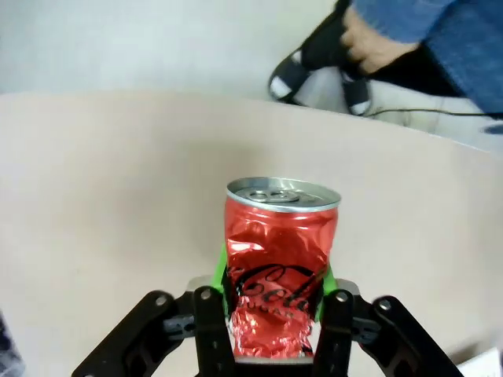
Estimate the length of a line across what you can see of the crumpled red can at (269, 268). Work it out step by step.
True size ≈ 4.4 cm
Opposite edges: (227, 265), (326, 272)
Apparent size = √((326 - 227)² + (272 - 265)²) = 99 px
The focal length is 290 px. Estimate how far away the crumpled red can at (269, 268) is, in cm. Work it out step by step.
Depth = focal length × true size / apparent size = 290 × 4.4 / 99 = 12.9 cm
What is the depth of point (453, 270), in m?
0.26
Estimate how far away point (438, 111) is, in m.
1.04
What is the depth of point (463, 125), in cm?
107.1
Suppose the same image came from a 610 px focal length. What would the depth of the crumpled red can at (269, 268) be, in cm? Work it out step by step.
Depth = focal length × true size / apparent size = 610 × 4.4 / 99 = 27.1 cm
